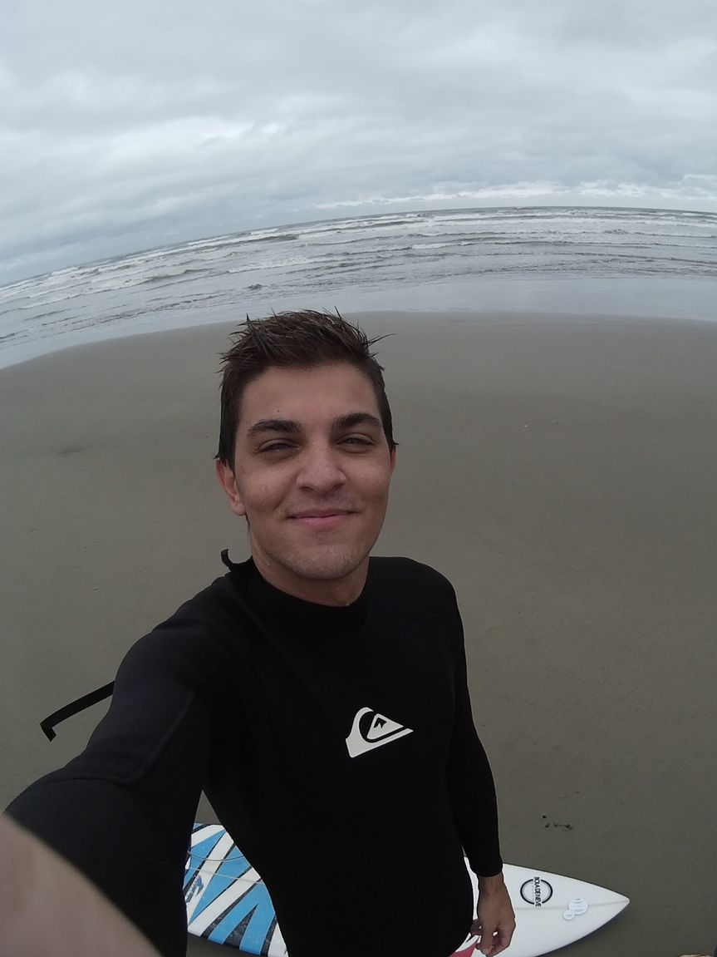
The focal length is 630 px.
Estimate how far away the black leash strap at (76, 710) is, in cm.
50.1
